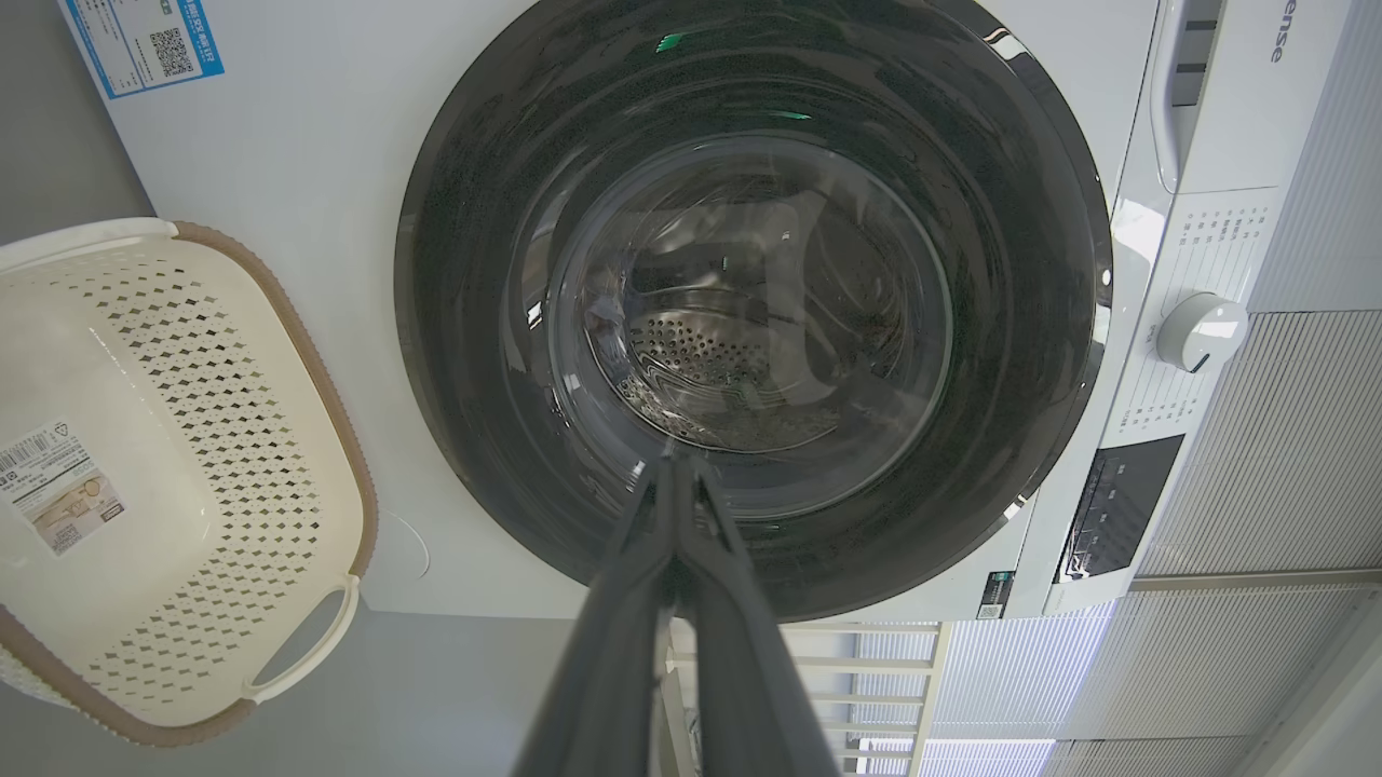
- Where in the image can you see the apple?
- This photo doesn't show any apple.
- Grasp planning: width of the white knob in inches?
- The real width of the white knob is roughly 1.9 in.
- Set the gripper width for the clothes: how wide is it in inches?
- I can't see the clothes here.
